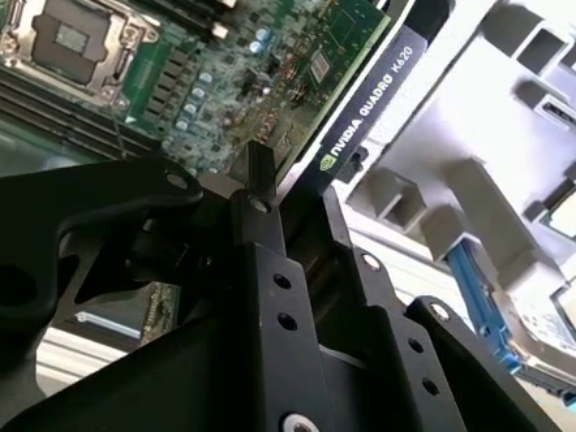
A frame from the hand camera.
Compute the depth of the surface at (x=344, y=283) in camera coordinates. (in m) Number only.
0.114
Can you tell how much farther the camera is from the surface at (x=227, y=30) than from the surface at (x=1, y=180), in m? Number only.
0.245
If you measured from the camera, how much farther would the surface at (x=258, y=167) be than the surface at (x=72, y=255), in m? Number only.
0.048
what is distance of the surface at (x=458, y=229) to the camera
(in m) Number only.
0.426
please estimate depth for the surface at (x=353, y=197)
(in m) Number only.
0.441
